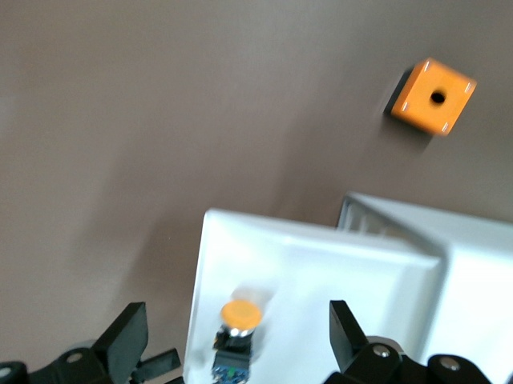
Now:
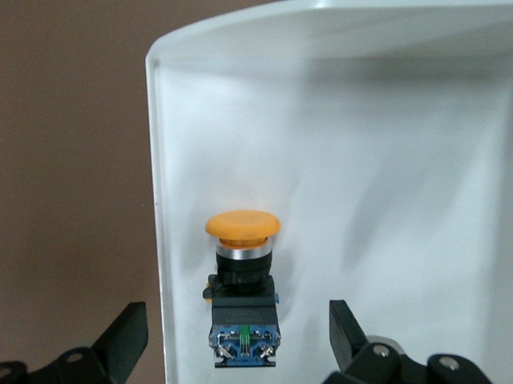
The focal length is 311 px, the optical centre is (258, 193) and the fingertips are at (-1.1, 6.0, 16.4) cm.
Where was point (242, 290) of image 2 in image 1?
[234, 349]
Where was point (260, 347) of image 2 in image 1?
[237, 379]
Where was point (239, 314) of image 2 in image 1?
[229, 361]
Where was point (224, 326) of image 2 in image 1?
[221, 365]
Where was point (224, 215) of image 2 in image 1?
[232, 307]
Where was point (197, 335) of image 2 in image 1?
[204, 359]
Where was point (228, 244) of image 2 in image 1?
[231, 325]
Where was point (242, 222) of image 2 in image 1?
[241, 315]
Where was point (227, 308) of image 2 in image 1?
[224, 357]
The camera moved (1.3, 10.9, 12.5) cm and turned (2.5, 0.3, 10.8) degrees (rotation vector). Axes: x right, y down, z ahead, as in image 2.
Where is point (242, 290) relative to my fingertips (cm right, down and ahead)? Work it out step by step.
In image 1: (234, 349)
Lens distortion: small
With the camera's turn undone = (234, 349) rotated by (-2.5, -0.3, -10.8) degrees = (263, 368)
Shift in y = 368 − 290 = 78 px
Pixels from centre = 368 − 193 = 175 px
Depth = (focal length × move down − pixels from centre × move ahead) / shift = (311 × 10.9 − 175 × 12.5) / 78 = (3389.9 − 2187.5) / 78 = 1202.4 / 78 = 15.4 cm
Right of the camera = (x − centre x) × depth / focal length = (242 − 258) × 15.4 / 311 = -0.8 cm
Down from the camera = (y − centre y) × depth / focal length = (290 − 193) × 15.4 / 311 = 4.8 cm
From the fingertips = (right, down, depth) − fingertips = (-0.8, 4.8, 15.4) − (-1.1, 6.0, 16.4) = (0.3, -1.2, -1.0) cm
Between the fingers? maybe
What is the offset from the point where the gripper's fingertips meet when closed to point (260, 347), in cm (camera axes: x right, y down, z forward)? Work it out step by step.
In image 1: (237, 379)
Lens distortion: small
With the camera's turn undone = (237, 379) rotated by (-2.5, -0.3, -10.8) degrees = (272, 399)
Shift in y = 399 − 347 = 52 px
Pixels from centre = 399 − 193 = 206 px
Depth = (focal length × move down − pixels from centre × move ahead) / shift = (311 × 10.9 − 206 × 12.5) / 52 = (3389.9 − 2575) / 52 = 814.9 / 52 = 15.7 cm
Right of the camera = (x − centre x) × depth / focal length = (260 − 258) × 15.7 / 311 = 0.1 cm
Down from the camera = (y − centre y) × depth / focal length = (347 − 193) × 15.7 / 311 = 7.8 cm
From the fingertips = (right, down, depth) − fingertips = (0.1, 7.8, 15.7) − (-1.1, 6.0, 16.4) = (1.2, 1.8, -0.7) cm
Between the fingers? maybe
